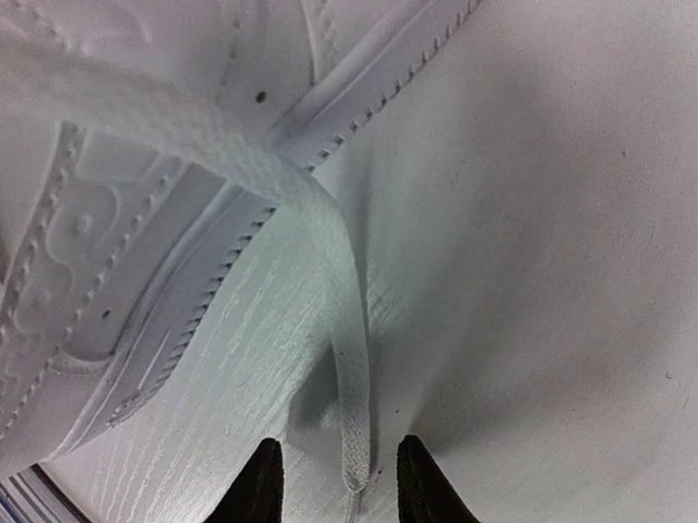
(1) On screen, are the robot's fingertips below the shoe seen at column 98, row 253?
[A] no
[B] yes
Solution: [B] yes
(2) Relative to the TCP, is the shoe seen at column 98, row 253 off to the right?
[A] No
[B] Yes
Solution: [A] No
